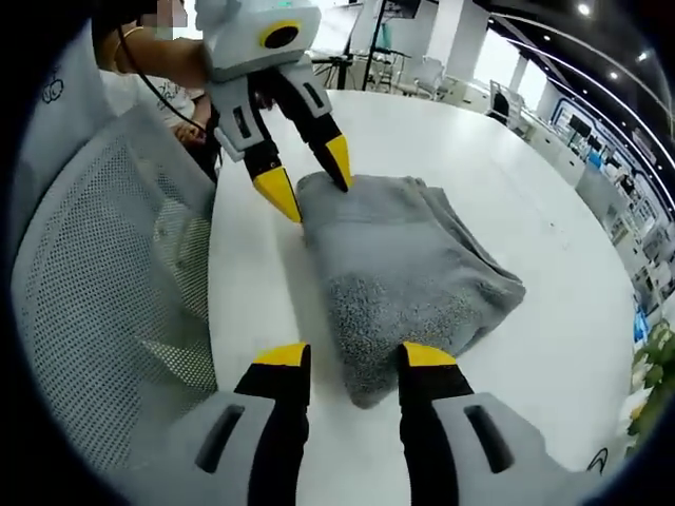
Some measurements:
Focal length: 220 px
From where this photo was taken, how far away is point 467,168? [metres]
0.377 m
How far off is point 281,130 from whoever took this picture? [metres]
0.376 m
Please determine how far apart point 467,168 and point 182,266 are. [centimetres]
48.0 cm
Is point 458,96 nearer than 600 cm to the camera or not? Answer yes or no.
yes
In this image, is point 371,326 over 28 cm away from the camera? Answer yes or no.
no
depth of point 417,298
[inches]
5.7 in
